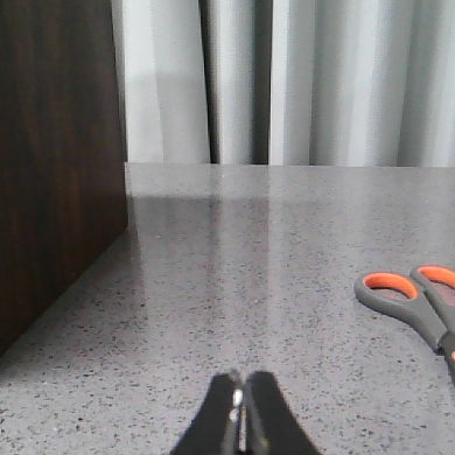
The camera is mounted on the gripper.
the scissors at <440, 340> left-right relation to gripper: Right.
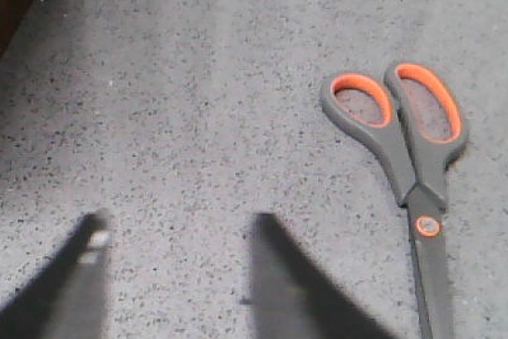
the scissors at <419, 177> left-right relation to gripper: Right.
